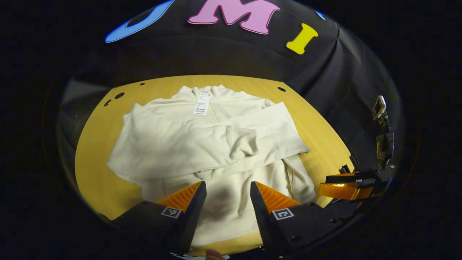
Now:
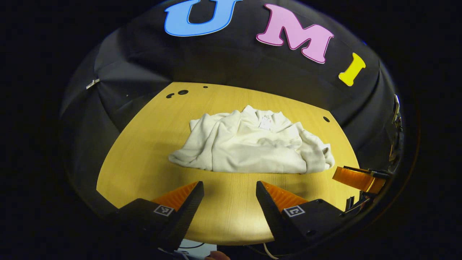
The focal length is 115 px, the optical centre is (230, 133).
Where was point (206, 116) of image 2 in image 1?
[135, 107]
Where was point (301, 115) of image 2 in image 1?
[251, 88]
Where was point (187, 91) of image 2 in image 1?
[123, 93]
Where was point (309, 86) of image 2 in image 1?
[253, 59]
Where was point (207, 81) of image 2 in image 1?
[144, 78]
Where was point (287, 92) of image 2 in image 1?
[230, 70]
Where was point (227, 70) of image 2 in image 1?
[161, 60]
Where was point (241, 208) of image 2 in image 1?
hidden
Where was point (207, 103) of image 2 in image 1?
[144, 98]
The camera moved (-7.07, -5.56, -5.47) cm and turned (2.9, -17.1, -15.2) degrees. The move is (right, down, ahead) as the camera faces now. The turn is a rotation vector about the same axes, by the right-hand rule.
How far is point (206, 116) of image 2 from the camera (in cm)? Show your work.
In image 1: (135, 107)
Lens distortion: too large to triangulate
Estimated depth ≈ 34.0 cm
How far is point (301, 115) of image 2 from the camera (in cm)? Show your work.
In image 1: (251, 88)
Lens distortion: too large to triangulate
Estimated depth ≈ 50.5 cm
